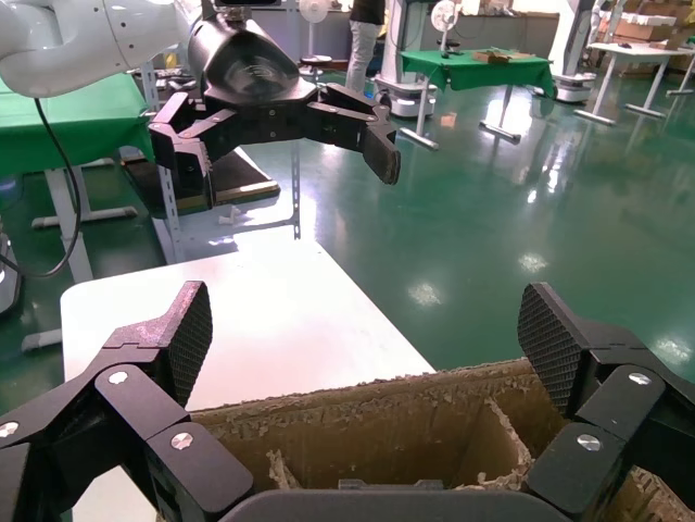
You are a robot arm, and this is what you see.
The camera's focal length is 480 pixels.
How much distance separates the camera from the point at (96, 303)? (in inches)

about 36.7in

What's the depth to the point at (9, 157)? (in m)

about 1.253m

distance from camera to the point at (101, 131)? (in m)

about 1.304m

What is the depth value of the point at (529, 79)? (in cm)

about 398.1cm

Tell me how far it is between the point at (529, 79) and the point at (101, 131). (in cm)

about 364.8cm

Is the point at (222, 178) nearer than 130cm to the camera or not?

no

